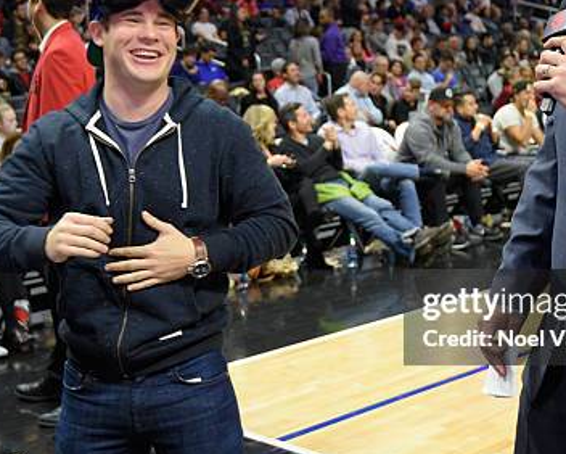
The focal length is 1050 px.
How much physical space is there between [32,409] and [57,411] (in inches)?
10.6

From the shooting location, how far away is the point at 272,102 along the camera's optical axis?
10.0 meters

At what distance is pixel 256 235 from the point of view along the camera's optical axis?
86.7 inches

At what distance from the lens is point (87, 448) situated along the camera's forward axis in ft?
7.00

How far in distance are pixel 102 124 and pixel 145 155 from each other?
0.40 ft

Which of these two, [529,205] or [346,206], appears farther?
[346,206]

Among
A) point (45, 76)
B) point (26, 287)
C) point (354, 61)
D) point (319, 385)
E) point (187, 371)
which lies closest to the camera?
point (187, 371)

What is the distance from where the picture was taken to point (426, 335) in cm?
544

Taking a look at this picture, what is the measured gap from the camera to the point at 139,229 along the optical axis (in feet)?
6.98

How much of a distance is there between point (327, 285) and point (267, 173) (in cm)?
510

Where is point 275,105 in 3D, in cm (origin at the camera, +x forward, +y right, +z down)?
(1012, -7, -117)

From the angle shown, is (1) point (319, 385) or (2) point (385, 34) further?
(2) point (385, 34)

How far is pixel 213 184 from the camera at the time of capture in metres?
2.20

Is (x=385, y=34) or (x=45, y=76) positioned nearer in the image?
(x=45, y=76)

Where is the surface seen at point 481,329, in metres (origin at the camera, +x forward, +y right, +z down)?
(2.31, 0.44, 0.22)

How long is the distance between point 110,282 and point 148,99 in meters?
0.39

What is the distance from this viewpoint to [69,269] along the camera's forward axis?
2164mm

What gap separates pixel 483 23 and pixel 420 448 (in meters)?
14.3

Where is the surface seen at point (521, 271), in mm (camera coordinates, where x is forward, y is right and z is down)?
(2262, 516, 96)

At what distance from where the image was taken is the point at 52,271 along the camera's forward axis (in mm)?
2577

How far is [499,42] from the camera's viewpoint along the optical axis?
54.2ft

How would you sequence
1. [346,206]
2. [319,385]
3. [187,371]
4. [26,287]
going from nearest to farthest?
[187,371] → [319,385] → [26,287] → [346,206]

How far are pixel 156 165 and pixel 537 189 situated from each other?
0.81m
